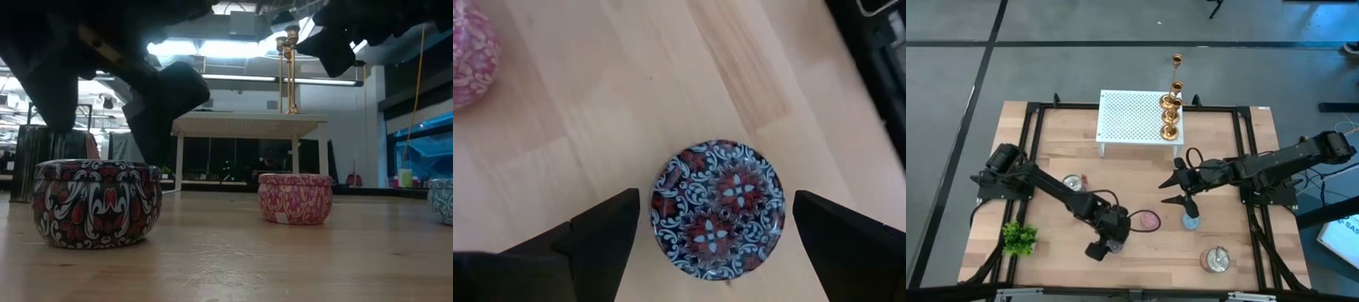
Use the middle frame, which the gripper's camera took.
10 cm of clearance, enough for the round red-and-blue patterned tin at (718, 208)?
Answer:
yep
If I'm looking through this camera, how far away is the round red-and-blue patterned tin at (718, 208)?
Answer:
around 11.6 cm
